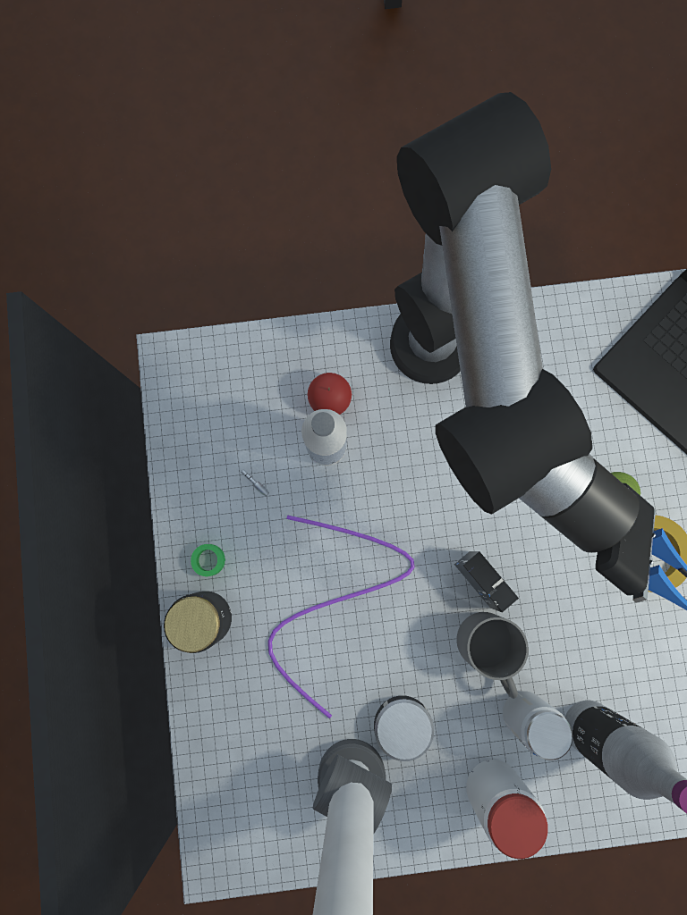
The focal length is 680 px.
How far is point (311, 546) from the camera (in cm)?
103.3
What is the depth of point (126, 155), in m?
2.000
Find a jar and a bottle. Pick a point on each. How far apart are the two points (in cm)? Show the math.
Jar: at (506, 810), depth ≈ 83.8 cm
Bottle: at (626, 753), depth ≈ 80.0 cm
Difference in the image plane ≈ 15.8 cm
Depth difference = 83.8 - 80.0 = 3.8 cm
Distance = √(difference in the image plane² + depth difference²) = √(15.8² + 3.8²) = 16.3 cm
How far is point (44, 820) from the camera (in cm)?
80.6
